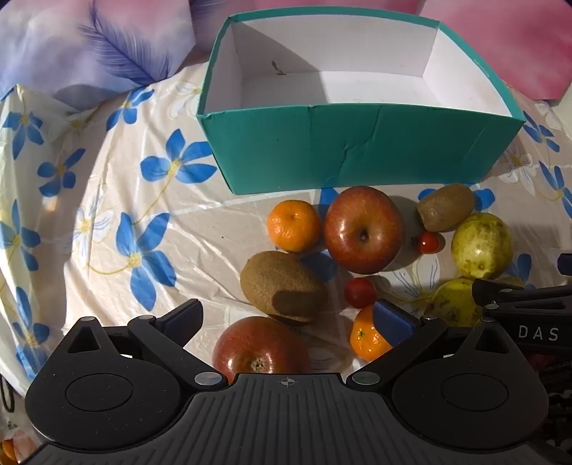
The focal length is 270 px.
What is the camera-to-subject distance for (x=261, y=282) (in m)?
0.192

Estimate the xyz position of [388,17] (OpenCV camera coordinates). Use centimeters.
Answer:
(12.8, -27.6, 23.4)

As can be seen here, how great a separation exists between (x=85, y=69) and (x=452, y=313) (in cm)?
56.8

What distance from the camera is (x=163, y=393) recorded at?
0.048 m

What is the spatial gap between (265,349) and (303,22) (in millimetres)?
351

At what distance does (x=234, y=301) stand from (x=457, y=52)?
38.5 cm

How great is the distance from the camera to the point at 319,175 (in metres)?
0.235

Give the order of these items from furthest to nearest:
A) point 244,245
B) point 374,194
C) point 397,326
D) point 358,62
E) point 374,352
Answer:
point 358,62
point 244,245
point 374,194
point 374,352
point 397,326

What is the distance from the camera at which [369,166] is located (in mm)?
221

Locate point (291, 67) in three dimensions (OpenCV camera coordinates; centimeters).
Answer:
(0.8, -23.7, 32.2)

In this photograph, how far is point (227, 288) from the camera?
22.8cm

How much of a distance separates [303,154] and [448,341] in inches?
6.67

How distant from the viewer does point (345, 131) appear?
0.179 metres

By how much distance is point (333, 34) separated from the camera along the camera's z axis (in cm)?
27.0

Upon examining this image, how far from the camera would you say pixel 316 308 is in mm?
190

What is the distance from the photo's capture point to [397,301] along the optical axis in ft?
0.697

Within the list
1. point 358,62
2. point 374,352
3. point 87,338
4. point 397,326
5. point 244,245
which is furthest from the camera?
point 358,62

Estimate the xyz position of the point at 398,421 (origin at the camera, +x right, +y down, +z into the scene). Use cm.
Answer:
(2.3, 3.7, 4.1)

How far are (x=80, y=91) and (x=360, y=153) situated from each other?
1.530 ft

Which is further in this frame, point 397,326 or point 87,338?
point 397,326

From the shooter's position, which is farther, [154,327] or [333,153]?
[333,153]

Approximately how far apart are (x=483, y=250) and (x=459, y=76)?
0.229 metres

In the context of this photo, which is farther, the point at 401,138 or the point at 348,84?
the point at 348,84
